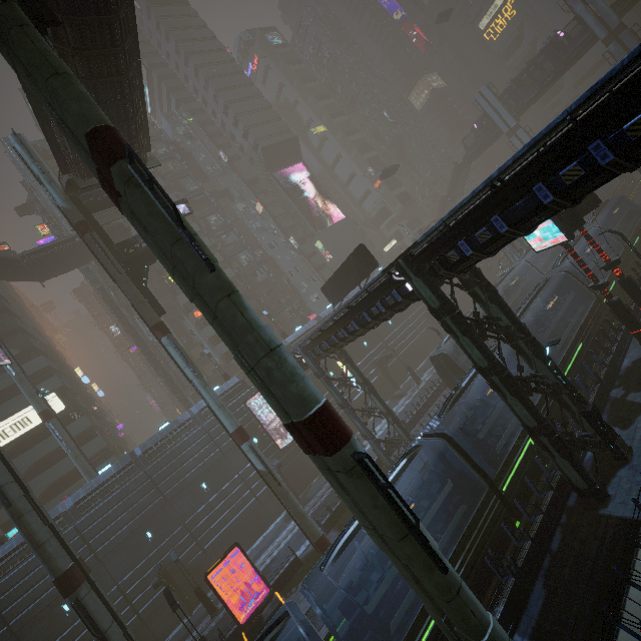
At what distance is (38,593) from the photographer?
79.7 ft

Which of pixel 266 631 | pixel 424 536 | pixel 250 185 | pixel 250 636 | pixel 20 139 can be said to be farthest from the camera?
pixel 250 185

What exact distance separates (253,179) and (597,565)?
67.3m

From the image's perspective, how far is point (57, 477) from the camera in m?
35.6

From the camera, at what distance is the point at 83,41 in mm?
13984

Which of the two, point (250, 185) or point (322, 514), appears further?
point (250, 185)

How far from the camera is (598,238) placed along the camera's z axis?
87.7 feet

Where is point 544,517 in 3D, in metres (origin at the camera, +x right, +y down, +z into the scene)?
(8.74, 7.68, 12.51)

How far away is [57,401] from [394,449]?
3834 cm

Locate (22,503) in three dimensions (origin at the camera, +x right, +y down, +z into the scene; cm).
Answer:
(-1544, 947, 1661)

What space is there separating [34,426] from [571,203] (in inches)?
1974

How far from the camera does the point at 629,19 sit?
78.7 m

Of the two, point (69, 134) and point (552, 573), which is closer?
point (69, 134)

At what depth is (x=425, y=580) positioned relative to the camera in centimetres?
784

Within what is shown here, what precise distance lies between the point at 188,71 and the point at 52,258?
4701 centimetres

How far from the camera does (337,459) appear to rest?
769cm

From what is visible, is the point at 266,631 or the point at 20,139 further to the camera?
the point at 20,139

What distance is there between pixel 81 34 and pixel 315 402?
1846 centimetres

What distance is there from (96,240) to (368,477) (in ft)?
76.1

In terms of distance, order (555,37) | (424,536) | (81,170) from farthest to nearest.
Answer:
(555,37) → (81,170) → (424,536)

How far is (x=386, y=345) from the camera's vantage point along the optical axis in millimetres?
43656

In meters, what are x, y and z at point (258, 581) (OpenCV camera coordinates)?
(-4.63, 19.60, 24.08)

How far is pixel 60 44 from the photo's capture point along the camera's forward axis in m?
13.8
